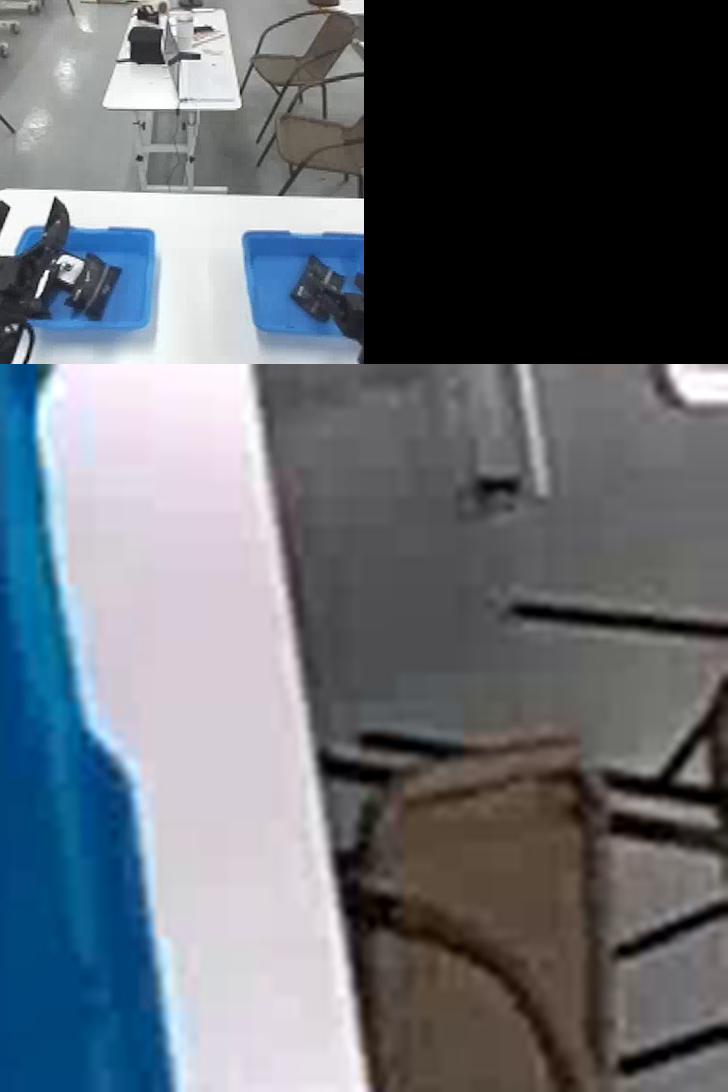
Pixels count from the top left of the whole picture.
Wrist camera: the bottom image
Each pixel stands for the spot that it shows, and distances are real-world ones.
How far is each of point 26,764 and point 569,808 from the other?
1155mm

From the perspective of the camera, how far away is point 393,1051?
1235 mm

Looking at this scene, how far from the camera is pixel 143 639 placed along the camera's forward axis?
0.472m

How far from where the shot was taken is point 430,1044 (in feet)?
4.200

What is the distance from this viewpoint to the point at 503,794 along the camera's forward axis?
1373 millimetres

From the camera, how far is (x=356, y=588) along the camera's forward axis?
77.51 inches

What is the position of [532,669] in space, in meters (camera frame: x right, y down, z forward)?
(0.245, -0.091, 2.347)

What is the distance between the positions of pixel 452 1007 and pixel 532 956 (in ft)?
0.359

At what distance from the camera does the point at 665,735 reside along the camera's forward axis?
2748 millimetres

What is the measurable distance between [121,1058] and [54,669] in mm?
81

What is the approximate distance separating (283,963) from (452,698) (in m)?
1.638

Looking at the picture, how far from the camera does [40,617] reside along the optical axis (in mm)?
334

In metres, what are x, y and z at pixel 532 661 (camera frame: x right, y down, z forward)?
(0.245, -0.102, 2.349)

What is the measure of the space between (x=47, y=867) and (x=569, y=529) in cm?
224.4

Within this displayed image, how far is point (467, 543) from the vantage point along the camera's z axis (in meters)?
2.226

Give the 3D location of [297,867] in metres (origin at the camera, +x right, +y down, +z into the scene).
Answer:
(-0.022, 0.044, 0.528)

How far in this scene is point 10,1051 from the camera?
344mm
